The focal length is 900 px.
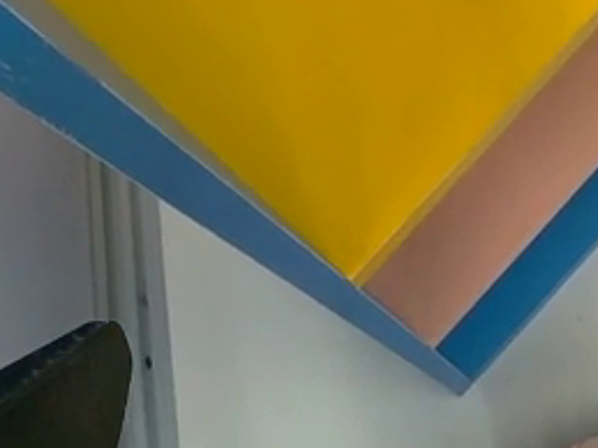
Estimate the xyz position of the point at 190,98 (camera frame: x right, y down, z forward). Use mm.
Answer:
(-40, -47, 342)

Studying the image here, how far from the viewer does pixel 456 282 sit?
424 millimetres

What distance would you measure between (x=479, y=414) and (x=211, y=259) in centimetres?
21.4

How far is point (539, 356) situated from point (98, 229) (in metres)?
0.342

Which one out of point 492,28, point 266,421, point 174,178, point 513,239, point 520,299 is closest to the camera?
point 174,178

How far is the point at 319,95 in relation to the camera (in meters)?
0.323

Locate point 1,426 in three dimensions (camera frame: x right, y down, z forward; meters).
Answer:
(-0.034, 0.023, 0.106)

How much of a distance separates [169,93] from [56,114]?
0.611ft

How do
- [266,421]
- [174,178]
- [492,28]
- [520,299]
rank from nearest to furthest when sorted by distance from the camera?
[174,178]
[492,28]
[520,299]
[266,421]

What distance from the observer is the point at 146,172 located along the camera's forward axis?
190mm

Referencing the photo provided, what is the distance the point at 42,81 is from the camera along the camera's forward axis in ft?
0.509

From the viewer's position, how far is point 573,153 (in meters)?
0.423

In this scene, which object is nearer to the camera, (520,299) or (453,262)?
(453,262)

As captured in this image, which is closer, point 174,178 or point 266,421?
point 174,178

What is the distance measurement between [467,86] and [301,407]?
0.326 meters

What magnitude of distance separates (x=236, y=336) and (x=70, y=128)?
1.493 feet

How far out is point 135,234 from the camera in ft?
2.230

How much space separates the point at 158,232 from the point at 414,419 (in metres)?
0.238

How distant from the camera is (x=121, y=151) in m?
0.180

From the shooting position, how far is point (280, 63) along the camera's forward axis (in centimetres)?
33.3

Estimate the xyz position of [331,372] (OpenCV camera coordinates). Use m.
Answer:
(0.021, 0.096, 0.581)

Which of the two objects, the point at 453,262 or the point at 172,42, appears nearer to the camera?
the point at 172,42

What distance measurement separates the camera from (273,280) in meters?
0.614
